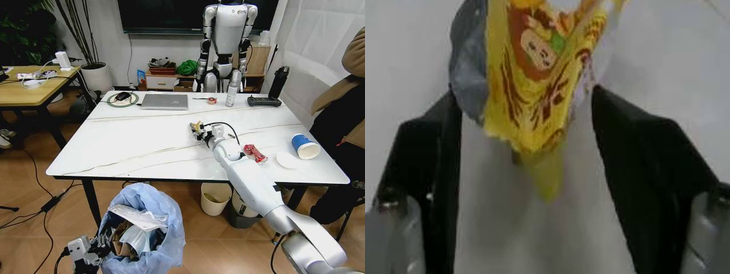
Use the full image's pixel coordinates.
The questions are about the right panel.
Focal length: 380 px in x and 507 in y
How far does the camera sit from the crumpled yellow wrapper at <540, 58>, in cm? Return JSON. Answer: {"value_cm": 14.4}
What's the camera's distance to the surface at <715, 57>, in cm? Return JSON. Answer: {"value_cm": 18.8}
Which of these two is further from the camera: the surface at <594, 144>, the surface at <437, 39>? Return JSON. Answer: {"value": "surface at <437, 39>"}
